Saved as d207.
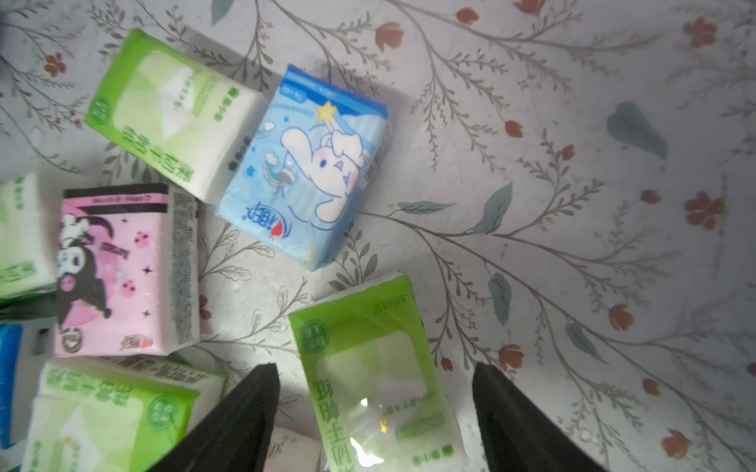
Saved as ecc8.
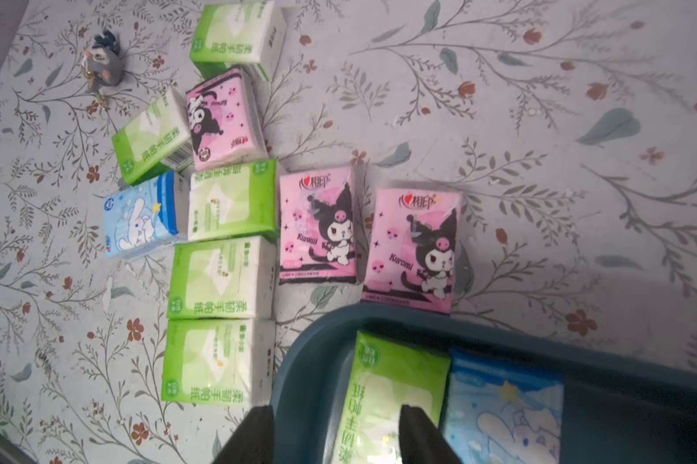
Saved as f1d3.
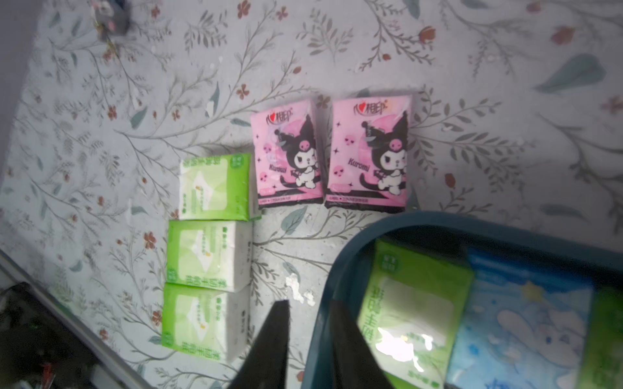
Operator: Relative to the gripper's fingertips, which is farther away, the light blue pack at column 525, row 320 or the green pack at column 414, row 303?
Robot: light blue pack
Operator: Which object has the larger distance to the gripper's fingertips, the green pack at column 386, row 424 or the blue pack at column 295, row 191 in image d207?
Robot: blue pack
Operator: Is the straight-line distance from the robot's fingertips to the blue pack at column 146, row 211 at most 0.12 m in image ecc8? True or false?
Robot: False.
